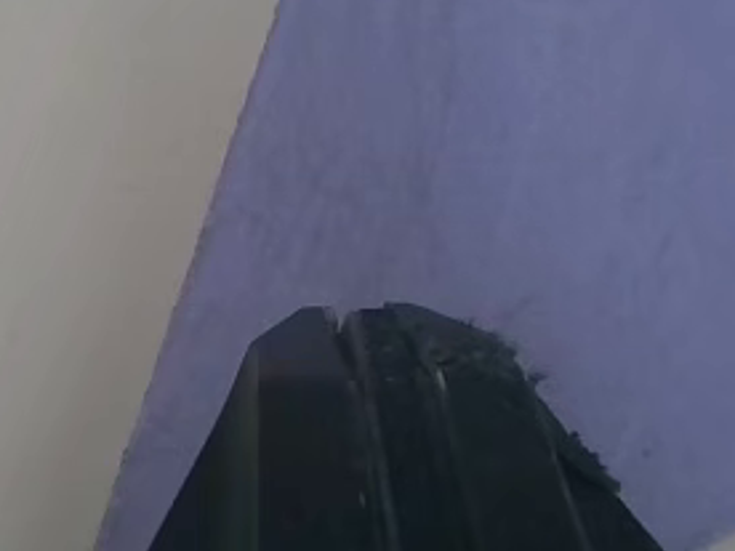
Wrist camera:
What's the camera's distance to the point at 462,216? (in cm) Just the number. 10.7
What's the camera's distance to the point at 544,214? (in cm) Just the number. 10.7
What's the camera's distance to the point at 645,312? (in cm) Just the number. 10.2
